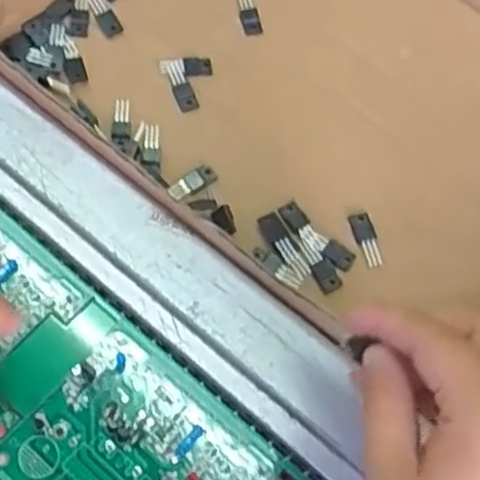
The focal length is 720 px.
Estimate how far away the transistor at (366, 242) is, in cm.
36.1
